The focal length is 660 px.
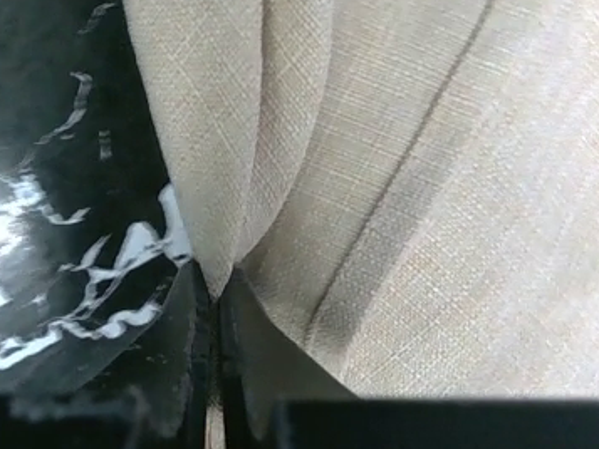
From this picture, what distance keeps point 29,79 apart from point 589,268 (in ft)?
0.475

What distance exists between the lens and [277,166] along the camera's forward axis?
0.142 metres

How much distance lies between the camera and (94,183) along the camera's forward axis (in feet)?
0.459

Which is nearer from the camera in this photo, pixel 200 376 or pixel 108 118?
pixel 200 376

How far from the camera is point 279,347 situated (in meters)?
0.097

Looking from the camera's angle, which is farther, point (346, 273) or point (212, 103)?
point (346, 273)

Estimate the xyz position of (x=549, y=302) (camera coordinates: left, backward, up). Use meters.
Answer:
(-0.063, -0.177, -0.020)

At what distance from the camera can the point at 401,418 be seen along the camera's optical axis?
3.5 cm

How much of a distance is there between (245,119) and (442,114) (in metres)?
0.049

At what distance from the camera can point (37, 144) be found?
0.134 meters

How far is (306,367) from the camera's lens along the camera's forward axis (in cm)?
9.0

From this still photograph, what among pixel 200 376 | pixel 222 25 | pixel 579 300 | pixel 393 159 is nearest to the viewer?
pixel 200 376

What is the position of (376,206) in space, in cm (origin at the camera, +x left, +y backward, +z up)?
(-1.7, -15.6, 0.4)

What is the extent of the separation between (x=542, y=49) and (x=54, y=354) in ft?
0.438

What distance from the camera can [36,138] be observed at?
134mm

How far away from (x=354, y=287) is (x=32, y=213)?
0.076 meters

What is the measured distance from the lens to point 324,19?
0.446 ft

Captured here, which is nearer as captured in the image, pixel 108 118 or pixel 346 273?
pixel 108 118

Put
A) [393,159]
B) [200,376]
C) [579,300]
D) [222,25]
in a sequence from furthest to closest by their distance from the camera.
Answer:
[579,300] → [393,159] → [222,25] → [200,376]

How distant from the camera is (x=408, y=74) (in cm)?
14.9

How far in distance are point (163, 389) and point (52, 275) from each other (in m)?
0.075

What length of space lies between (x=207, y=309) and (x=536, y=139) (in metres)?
0.093

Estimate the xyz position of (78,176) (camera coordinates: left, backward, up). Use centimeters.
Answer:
(4.8, -13.8, 1.0)
